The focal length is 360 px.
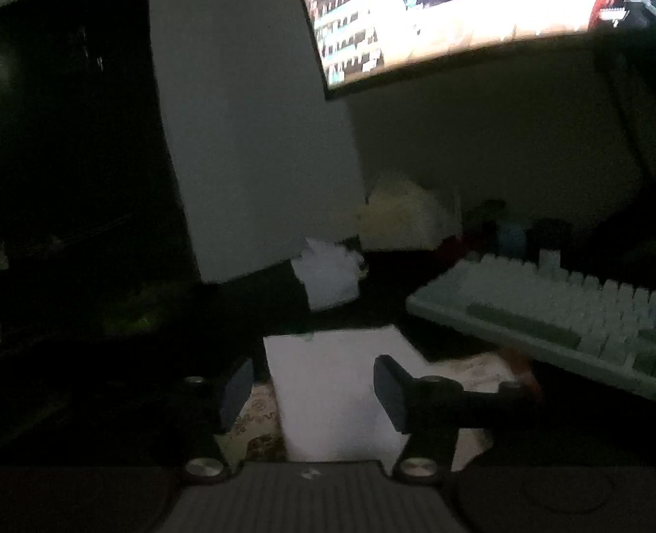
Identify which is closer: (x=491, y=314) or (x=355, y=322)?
(x=491, y=314)

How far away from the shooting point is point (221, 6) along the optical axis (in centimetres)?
104.6

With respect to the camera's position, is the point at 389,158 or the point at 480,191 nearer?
the point at 480,191

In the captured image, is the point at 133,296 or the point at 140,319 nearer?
the point at 140,319

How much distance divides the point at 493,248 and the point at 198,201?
1.108 metres

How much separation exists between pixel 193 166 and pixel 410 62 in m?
1.105

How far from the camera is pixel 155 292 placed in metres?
0.516

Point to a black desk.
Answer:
(119, 380)

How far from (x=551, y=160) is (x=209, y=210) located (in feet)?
3.768

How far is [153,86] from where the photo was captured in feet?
3.804

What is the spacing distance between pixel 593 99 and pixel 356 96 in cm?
51.9

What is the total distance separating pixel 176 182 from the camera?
1.269 metres

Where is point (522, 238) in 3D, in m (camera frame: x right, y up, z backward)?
(0.266, 0.040, -0.447)

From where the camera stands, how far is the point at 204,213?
1308 millimetres

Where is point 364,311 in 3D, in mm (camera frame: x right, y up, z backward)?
(43, -54, -428)

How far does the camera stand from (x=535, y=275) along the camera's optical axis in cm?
36.2

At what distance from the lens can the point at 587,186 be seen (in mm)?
425

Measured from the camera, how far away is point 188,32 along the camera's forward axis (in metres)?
1.093
